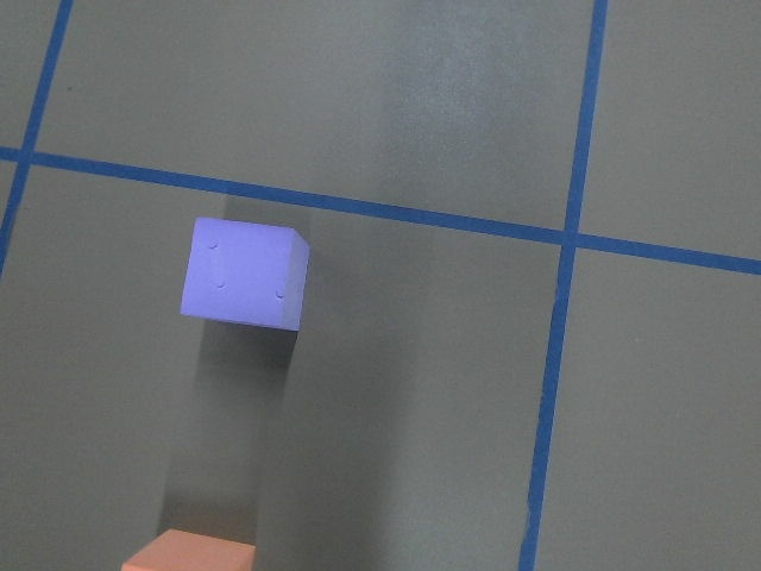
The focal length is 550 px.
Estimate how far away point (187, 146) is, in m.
0.405
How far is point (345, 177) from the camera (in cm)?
39.8
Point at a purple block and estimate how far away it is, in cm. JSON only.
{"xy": [246, 268], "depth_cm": 33.0}
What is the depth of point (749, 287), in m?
0.378
